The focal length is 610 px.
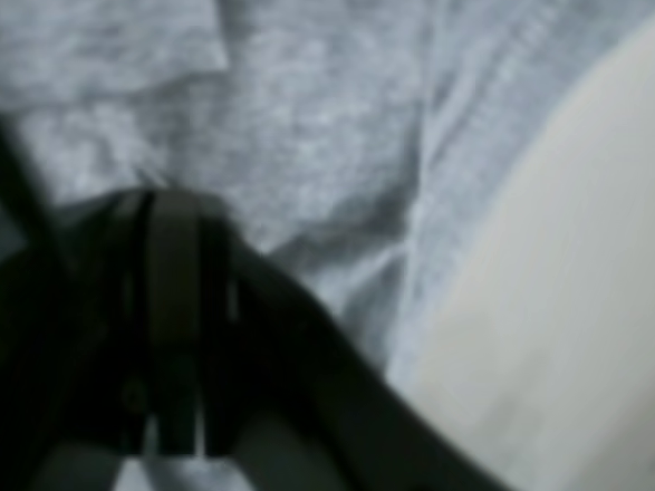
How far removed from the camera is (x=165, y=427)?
95 mm

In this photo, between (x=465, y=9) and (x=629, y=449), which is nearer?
(x=465, y=9)

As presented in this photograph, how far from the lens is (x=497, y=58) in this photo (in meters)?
0.164

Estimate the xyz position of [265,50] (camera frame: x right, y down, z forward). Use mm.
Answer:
(-13, -37, 119)

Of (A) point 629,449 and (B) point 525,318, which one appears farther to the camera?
(A) point 629,449

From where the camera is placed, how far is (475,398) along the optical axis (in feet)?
0.721

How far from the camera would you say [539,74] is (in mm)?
177

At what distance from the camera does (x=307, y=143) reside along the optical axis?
12.8 cm

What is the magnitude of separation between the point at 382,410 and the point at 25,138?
69 mm

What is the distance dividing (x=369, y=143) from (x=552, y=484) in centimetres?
22.1

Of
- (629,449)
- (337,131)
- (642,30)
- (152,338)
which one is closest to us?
(152,338)

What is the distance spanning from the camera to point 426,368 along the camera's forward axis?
0.193 m

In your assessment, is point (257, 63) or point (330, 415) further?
point (257, 63)

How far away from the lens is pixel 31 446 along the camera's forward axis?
0.058 metres

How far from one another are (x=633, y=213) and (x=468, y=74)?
0.108m

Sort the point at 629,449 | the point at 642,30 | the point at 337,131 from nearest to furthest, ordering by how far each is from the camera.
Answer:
the point at 337,131, the point at 642,30, the point at 629,449

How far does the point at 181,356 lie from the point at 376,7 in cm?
8.1

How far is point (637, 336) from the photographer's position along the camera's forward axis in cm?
27.9

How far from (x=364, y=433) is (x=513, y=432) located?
0.651ft

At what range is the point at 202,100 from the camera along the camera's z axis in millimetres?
112

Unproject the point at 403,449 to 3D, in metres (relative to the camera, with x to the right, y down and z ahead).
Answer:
(0.008, 0.022, 0.067)

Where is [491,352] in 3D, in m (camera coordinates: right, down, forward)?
(0.051, 0.035, 0.214)

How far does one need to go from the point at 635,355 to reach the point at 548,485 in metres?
0.067
